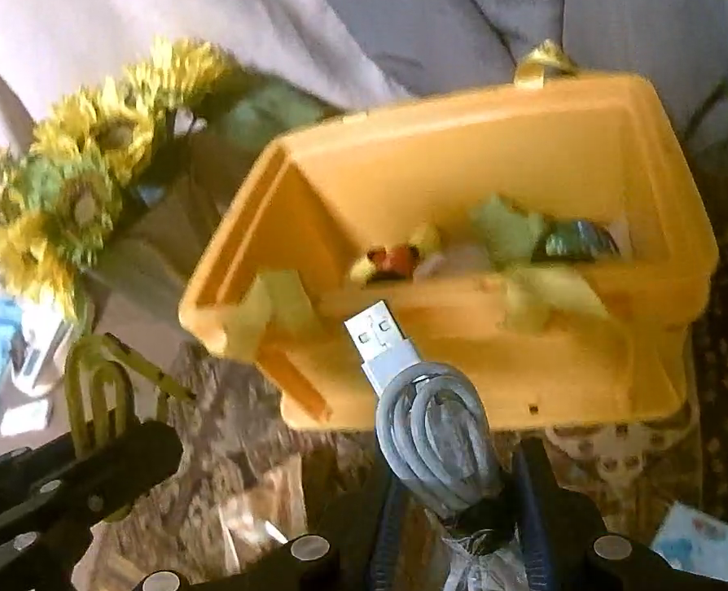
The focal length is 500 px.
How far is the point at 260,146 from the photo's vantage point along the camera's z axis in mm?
397

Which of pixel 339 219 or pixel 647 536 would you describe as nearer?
pixel 647 536

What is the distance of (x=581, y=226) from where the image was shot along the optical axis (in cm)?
31.2

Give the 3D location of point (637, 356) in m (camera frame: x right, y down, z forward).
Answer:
(0.145, 0.032, 0.238)

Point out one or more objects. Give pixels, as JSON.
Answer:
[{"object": "coiled white USB cable", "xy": [436, 446]}, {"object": "band", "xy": [98, 405]}]

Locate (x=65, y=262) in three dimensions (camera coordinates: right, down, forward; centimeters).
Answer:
(-21.5, -2.5, 31.2)

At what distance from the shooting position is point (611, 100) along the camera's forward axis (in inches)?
11.49

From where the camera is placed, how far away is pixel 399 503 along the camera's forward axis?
0.097 m

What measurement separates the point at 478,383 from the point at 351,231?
0.666ft

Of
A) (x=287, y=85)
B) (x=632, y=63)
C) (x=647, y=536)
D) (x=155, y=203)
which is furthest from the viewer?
(x=287, y=85)

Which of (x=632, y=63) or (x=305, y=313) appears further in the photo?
(x=632, y=63)

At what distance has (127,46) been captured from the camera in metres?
0.426

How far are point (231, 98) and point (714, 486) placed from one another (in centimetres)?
46.7

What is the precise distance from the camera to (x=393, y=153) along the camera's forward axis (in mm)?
372

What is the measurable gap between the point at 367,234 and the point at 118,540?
0.368m

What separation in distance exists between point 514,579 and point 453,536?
0.018 meters

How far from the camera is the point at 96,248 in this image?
0.308 m

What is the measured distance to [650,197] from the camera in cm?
23.8
